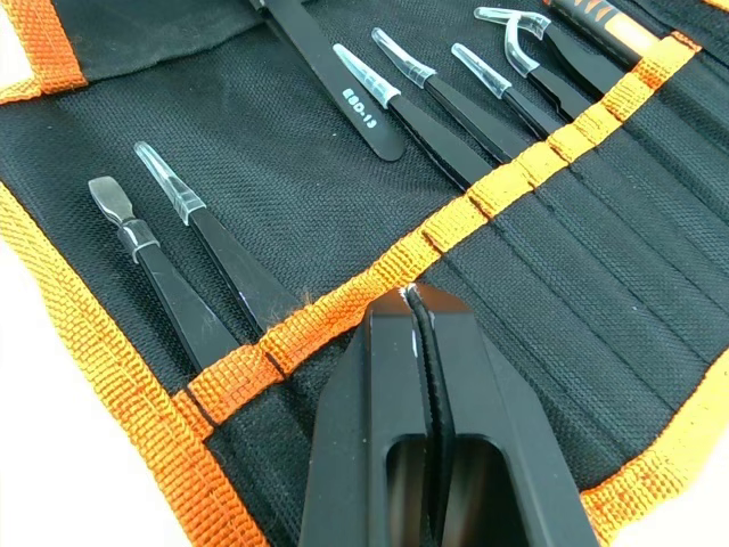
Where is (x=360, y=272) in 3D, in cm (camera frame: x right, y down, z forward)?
(-0.1, 0.1, 11.2)

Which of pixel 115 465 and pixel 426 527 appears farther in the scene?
pixel 115 465

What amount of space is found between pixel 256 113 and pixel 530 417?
11.2 centimetres

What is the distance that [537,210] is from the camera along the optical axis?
124 millimetres

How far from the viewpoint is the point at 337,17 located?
15.3 cm

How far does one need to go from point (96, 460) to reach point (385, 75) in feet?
0.437

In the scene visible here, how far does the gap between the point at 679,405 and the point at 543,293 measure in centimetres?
4.0

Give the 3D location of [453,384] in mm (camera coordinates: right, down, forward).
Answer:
(13, 16, 64)

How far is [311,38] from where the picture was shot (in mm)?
146

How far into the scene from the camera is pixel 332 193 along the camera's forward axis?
0.122 meters

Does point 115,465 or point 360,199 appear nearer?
point 115,465

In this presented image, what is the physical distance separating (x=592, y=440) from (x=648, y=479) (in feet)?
0.044

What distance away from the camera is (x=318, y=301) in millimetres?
107

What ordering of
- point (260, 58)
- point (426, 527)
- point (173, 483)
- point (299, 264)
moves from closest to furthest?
point (426, 527) < point (173, 483) < point (299, 264) < point (260, 58)

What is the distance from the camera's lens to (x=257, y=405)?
0.094 meters

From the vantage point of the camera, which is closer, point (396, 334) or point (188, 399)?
point (396, 334)

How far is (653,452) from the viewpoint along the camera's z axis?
95 millimetres

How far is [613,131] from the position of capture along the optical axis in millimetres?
141

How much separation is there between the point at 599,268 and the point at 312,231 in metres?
0.076

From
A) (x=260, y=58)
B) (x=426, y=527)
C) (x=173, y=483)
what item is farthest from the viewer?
(x=260, y=58)

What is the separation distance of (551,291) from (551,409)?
0.030 meters

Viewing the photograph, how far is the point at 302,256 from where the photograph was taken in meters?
0.113

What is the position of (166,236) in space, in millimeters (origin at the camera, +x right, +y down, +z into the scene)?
(-51, -9, 113)
